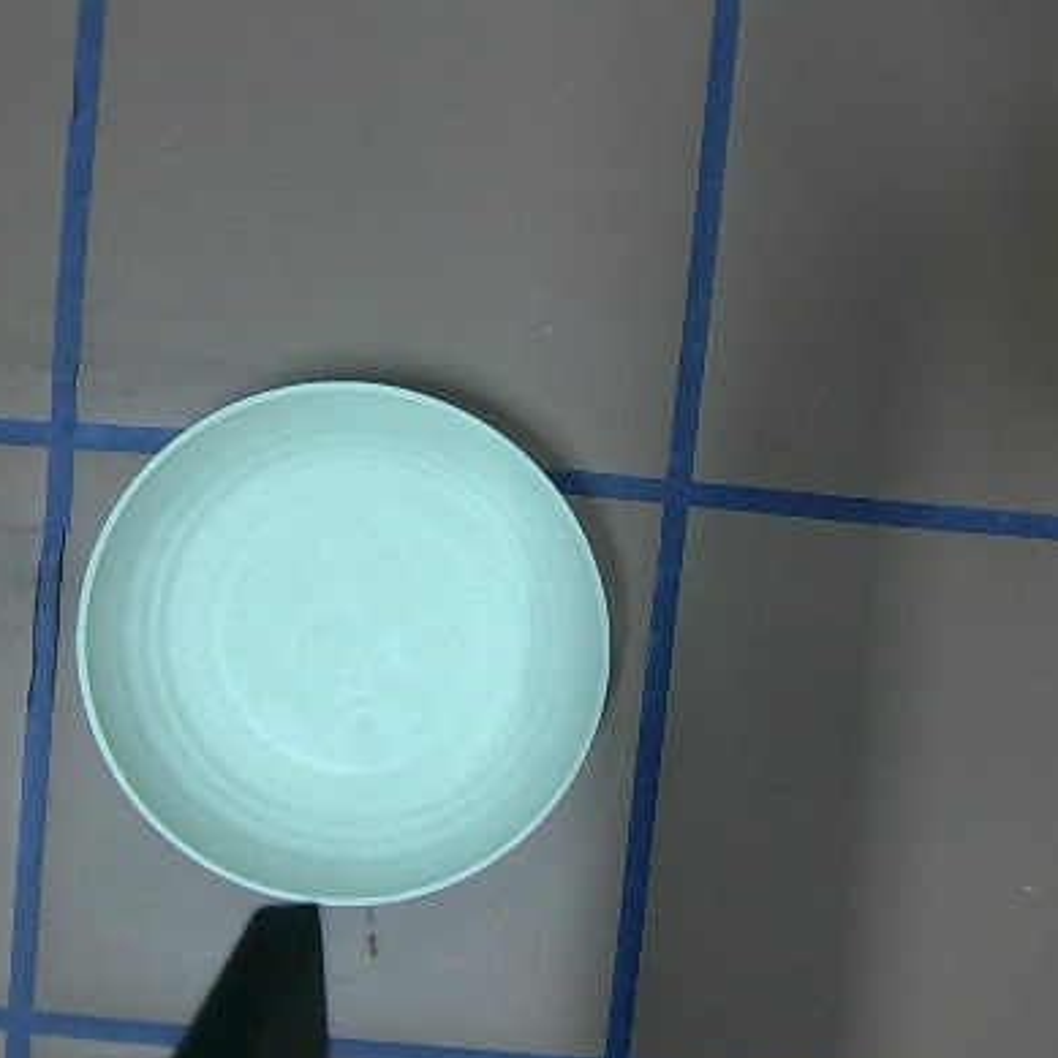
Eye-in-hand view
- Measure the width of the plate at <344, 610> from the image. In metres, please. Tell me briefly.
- The breadth of the plate at <344, 610> is about 0.201 m.
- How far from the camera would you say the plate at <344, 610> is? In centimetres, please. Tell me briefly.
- The plate at <344, 610> lies at roughly 50.0 cm from the camera.
